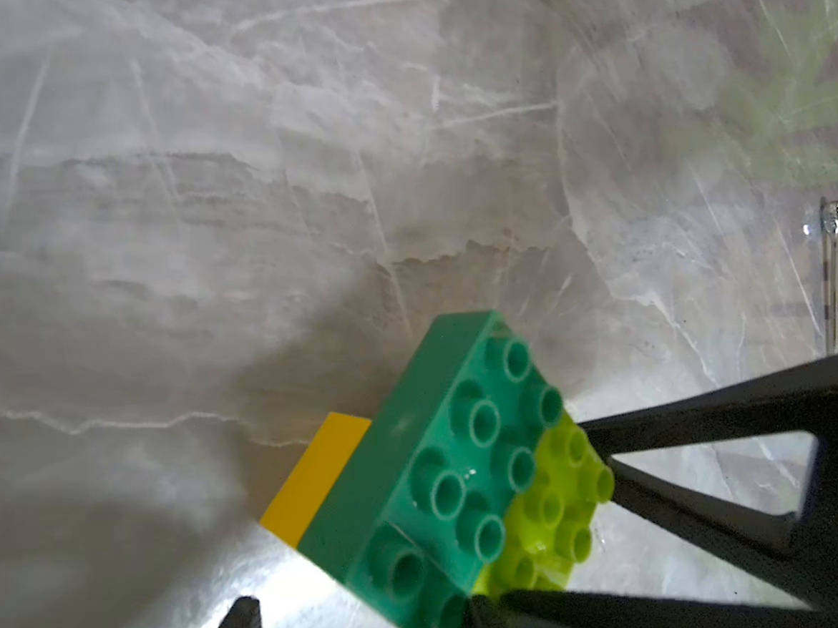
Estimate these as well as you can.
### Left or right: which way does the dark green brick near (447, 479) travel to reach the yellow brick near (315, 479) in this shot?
left

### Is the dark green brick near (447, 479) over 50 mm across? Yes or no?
no

